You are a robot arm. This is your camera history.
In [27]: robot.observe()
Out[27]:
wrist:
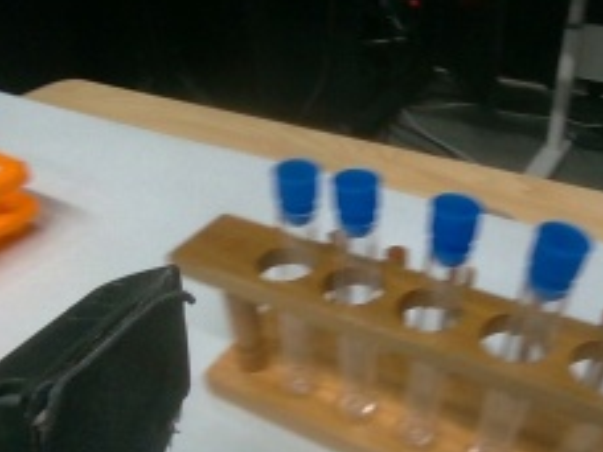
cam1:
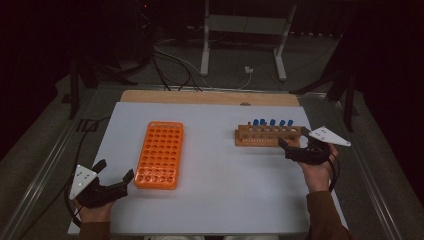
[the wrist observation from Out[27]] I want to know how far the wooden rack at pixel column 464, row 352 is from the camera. 0.17m
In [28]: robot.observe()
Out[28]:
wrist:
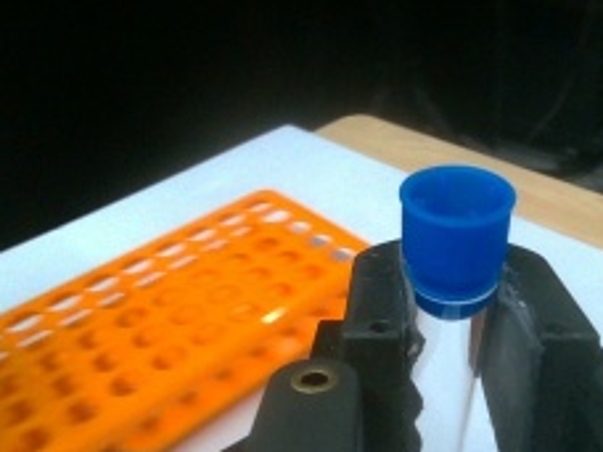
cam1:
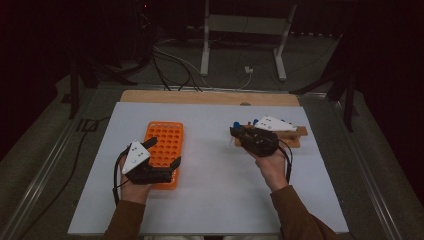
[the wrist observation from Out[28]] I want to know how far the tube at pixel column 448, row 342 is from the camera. 0.08m
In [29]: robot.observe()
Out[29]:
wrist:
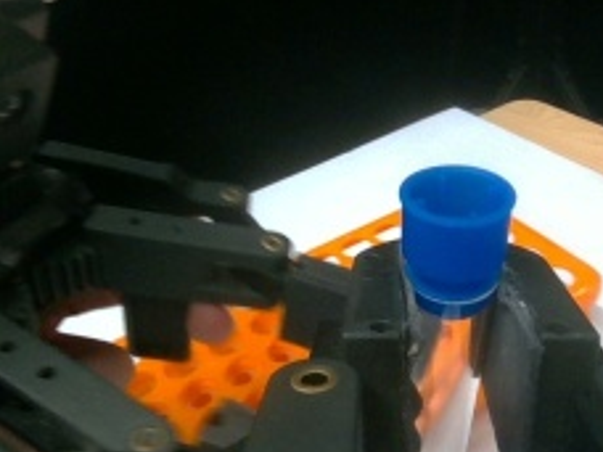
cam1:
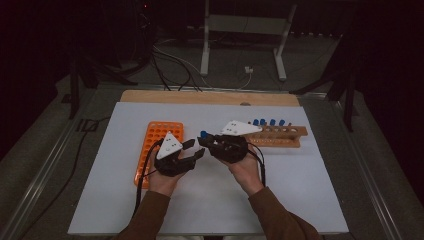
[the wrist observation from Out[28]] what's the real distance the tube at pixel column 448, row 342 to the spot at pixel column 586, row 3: 1.46m
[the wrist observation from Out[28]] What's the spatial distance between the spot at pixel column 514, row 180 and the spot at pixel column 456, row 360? 0.46m
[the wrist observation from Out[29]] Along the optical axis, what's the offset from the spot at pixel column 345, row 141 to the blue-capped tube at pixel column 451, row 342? -1.23m
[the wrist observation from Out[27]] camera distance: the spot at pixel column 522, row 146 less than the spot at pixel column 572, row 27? no
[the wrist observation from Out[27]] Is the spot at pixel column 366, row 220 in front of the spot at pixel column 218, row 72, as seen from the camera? yes
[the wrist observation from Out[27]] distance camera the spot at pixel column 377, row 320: 0.19m
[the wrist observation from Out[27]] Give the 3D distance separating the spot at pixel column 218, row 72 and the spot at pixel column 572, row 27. 0.97m
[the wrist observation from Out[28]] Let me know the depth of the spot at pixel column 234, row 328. 0.31m
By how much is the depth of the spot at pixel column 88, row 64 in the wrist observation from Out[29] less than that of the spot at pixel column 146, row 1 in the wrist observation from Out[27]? 0.61m
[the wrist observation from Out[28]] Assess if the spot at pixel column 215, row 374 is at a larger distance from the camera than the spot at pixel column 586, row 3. no
